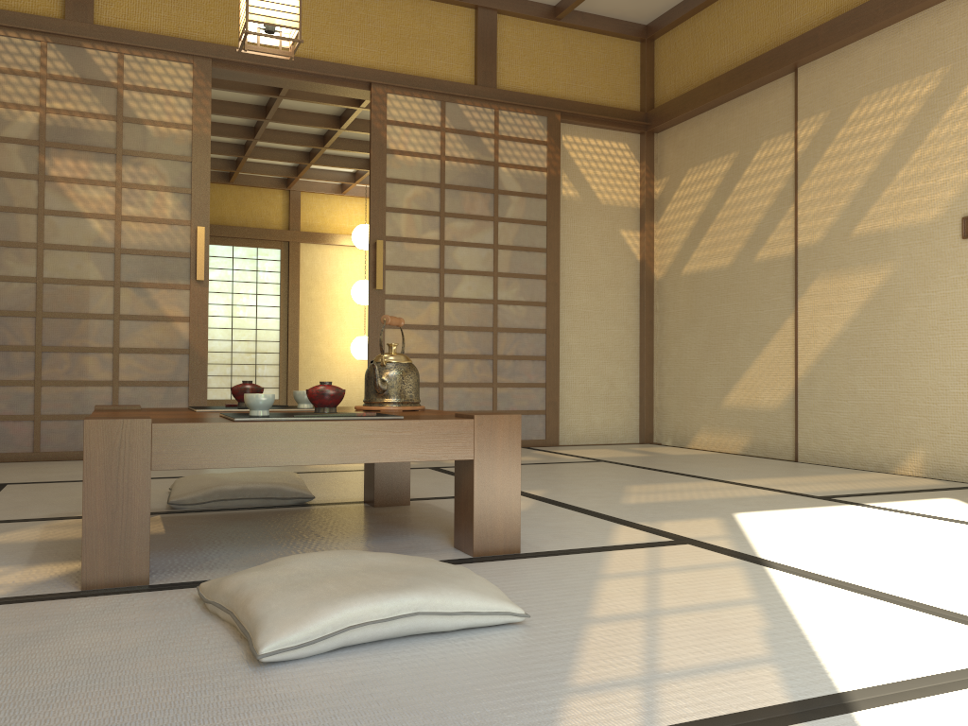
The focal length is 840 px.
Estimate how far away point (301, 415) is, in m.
2.10
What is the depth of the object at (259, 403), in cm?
205.0
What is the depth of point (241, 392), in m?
2.54
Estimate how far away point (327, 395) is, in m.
2.11
